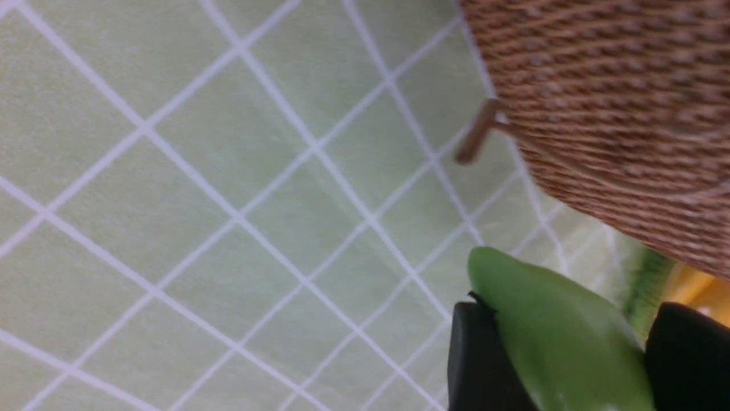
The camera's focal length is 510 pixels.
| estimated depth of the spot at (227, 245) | 19.3 cm. |
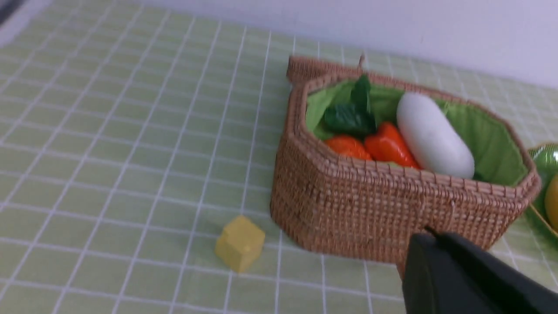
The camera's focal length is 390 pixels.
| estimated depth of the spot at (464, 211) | 36.4 cm. |
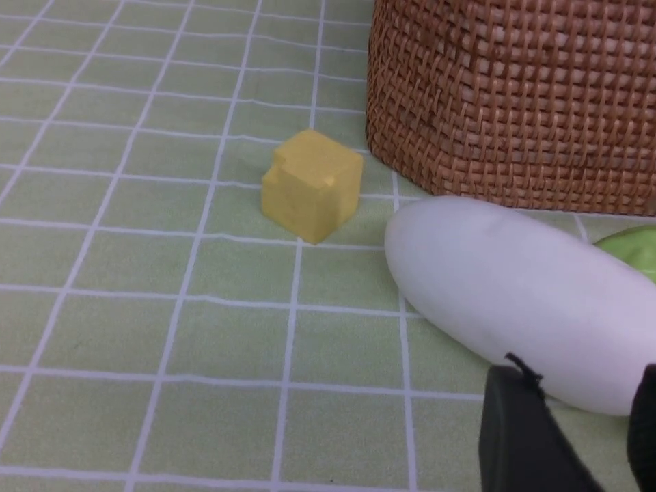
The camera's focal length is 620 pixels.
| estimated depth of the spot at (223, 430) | 21.9 cm. |
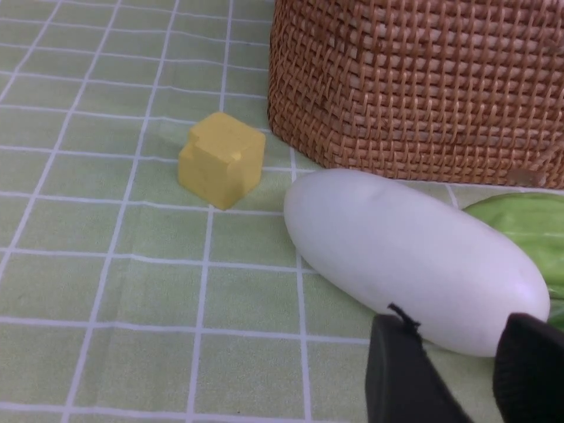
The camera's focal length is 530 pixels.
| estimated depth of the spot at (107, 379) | 21.1 cm. |
